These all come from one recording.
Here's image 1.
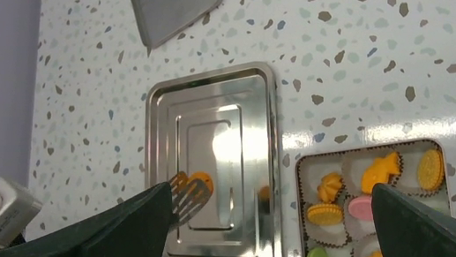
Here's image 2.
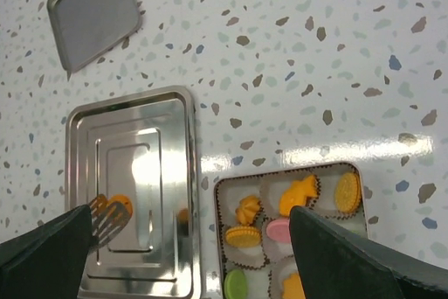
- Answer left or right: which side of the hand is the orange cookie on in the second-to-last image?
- Right
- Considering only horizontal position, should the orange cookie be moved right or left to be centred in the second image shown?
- Left
